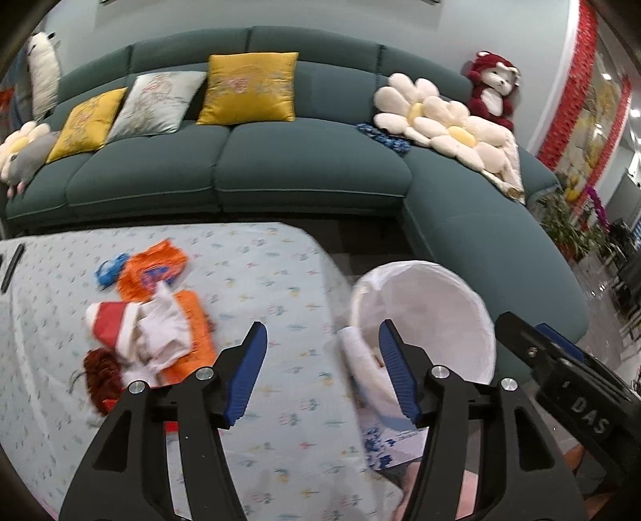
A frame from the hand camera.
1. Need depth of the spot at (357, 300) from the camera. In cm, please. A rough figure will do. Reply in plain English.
The distance from the camera to the spot at (357, 300) is 33 centimeters.
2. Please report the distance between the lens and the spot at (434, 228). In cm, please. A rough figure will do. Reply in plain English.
The distance between the camera and the spot at (434, 228) comes out to 70 centimeters.
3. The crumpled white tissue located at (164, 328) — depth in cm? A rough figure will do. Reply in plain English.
The crumpled white tissue located at (164, 328) sits 24 centimeters from the camera.
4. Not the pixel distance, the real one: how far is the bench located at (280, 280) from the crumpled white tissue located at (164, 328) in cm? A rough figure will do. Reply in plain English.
From the bench located at (280, 280) to the crumpled white tissue located at (164, 328) it is 19 centimeters.
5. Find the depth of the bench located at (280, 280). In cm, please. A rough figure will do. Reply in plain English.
From the viewpoint of this photo, the bench located at (280, 280) is 37 centimeters away.
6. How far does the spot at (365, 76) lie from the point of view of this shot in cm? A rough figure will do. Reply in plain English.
The distance between the camera and the spot at (365, 76) comes out to 106 centimeters.
